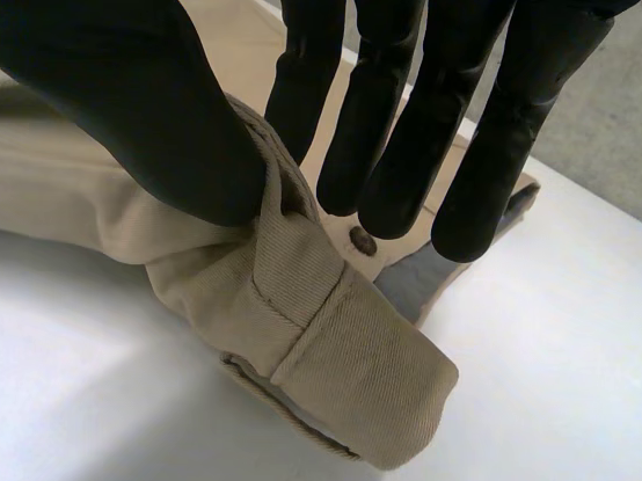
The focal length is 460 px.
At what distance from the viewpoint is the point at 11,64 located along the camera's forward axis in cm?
6.2

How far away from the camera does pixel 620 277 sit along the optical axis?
0.379m

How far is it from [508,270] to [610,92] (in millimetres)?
355

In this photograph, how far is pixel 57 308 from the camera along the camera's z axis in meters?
0.171

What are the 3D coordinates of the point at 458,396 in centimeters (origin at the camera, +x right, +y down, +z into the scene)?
(6.2, 7.0, 20.3)

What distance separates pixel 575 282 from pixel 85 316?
322 millimetres

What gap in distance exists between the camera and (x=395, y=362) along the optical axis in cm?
12.1

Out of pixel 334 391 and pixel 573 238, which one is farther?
pixel 573 238

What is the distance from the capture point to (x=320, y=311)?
0.387 ft

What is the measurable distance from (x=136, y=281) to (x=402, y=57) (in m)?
0.135

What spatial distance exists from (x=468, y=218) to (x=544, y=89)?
0.117ft

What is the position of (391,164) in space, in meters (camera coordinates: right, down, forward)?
(0.020, -0.021, 0.129)

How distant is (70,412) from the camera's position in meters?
0.145

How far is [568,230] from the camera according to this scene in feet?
1.401

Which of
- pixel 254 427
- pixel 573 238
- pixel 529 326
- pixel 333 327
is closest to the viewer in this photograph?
pixel 333 327

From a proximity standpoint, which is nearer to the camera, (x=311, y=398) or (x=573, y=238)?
(x=311, y=398)

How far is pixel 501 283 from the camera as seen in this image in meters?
0.294

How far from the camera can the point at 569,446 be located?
7.98 inches

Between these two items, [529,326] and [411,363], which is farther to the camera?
[529,326]

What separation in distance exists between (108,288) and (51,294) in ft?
0.066

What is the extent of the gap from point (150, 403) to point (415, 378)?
0.092 metres

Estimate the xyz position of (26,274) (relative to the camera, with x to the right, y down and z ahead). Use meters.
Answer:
(-0.116, 0.013, 0.177)

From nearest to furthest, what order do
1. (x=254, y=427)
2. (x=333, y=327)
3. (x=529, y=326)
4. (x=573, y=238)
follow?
(x=333, y=327) < (x=254, y=427) < (x=529, y=326) < (x=573, y=238)
